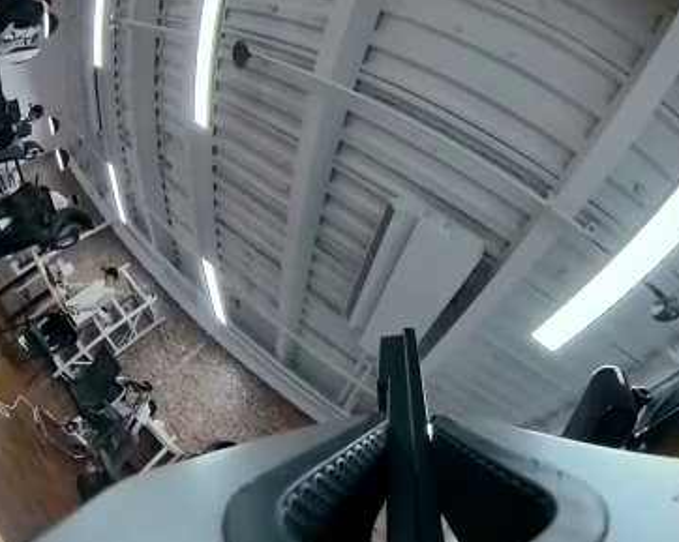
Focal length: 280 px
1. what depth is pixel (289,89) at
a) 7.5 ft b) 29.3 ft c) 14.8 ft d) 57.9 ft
a
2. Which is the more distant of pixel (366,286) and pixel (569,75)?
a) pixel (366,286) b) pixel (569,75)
a
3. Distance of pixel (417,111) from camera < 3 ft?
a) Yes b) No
b
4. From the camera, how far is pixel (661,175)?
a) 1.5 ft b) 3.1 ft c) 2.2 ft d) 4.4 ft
b
